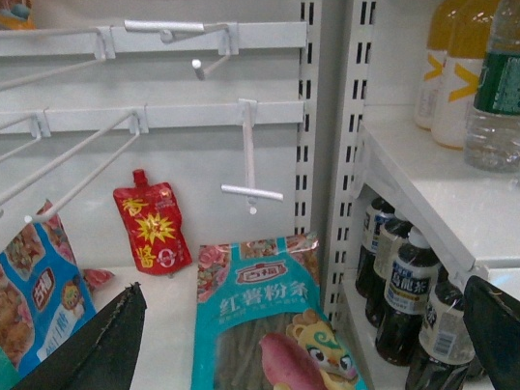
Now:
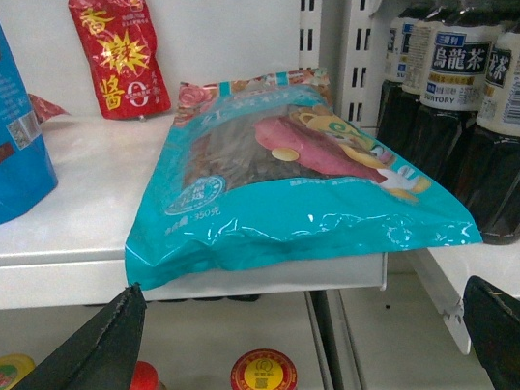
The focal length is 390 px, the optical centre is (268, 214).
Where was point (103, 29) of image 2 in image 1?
[140, 211]
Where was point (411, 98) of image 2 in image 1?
[379, 280]
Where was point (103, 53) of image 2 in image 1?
[140, 228]
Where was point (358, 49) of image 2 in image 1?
[342, 215]
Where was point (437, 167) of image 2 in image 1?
[396, 344]
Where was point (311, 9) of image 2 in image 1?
[304, 187]
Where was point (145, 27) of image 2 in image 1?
[172, 208]
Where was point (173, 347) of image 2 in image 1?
out of view
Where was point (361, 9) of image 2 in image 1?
[344, 189]
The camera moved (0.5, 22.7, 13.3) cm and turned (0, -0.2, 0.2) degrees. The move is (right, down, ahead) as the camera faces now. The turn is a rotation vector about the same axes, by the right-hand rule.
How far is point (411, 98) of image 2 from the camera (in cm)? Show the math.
Match in image 1: (379, 280)
Lens distortion: small
With the camera's turn undone = (379, 280) rotated by (0, 0.2, -0.2) degrees = (381, 280)
Parallax in y = 280 - 98 = 182 px
Pixels from centre = 280 - 214 = 66 px
Depth = (focal length * move down - pixels from centre * move ahead) / parallax = (390 * 22.7 - 66 * 13.3) / 182 = (8853 - 877.8) / 182 = 7975.2 / 182 = 43.8 cm
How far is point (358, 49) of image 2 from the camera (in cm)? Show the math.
Match in image 1: (342, 215)
Lens distortion: small
With the camera's turn undone = (342, 215) rotated by (0, 0.2, -0.2) degrees = (343, 215)
Parallax in y = 215 - 49 = 166 px
Pixels from centre = 215 - 214 = 1 px
Depth = (focal length * move down - pixels from centre * move ahead) / parallax = (390 * 22.7 - 1 * 13.3) / 166 = (8853 - 13.3) / 166 = 8839.7 / 166 = 53.3 cm
